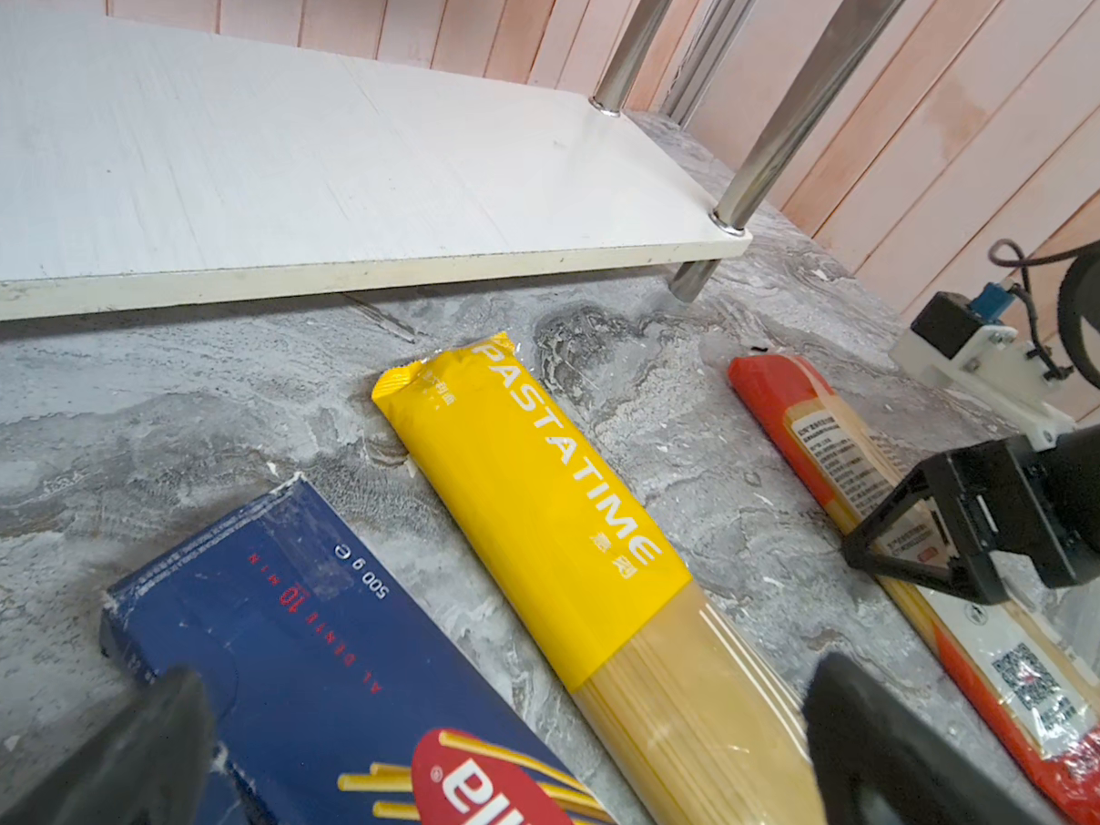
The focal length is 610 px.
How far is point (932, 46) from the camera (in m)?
0.675
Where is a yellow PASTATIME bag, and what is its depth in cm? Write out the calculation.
Position in the image: (575, 551)
Endpoints: (442, 353), (631, 635)
Apparent size = sqrt((631 - 442)**2 + (635 - 353)**2) = 339 px
Real size ~ 14.5 cm
Distance = focal length * real size / apparent size = 610 * 14.5 / 339 = 26.1 cm
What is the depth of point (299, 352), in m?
0.307
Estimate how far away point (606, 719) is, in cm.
22.8
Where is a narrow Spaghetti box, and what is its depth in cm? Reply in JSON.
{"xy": [381, 752], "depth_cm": 17.0}
